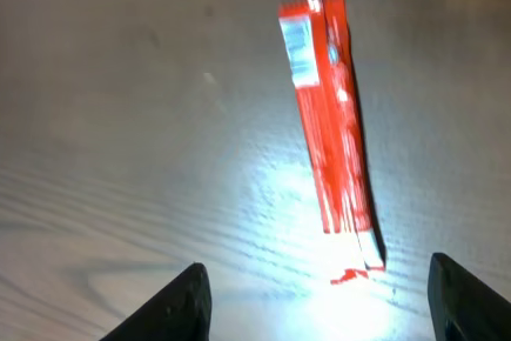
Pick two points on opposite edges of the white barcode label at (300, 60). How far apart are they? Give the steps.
Real size ~ 3.5 cm
Edges: (294, 18), (304, 85)
Apparent size = sqrt((304 - 294)**2 + (85 - 18)**2) = 68 px
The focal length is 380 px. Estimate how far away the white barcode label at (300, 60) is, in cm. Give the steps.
Distance from the camera = focal length * real size / apparent size = 380 * 3.5 / 68 = 19.6 cm
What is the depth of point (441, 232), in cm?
21.0
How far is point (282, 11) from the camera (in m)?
0.197
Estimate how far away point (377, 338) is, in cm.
23.9
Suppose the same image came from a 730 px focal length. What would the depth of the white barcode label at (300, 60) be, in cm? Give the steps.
Distance from the camera = focal length * real size / apparent size = 730 * 3.5 / 68 = 37.6 cm
